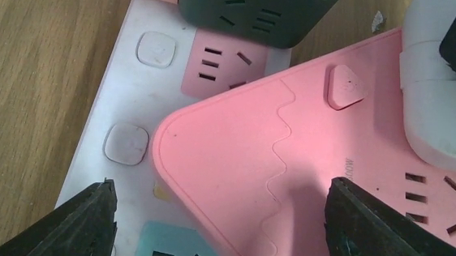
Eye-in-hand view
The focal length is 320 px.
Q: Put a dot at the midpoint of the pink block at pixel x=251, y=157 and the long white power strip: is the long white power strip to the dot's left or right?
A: left
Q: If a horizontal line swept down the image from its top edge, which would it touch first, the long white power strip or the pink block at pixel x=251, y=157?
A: the long white power strip
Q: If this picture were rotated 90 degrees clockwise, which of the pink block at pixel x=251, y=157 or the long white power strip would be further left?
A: the pink block
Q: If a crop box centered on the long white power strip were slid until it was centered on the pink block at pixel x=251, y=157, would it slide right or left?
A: right
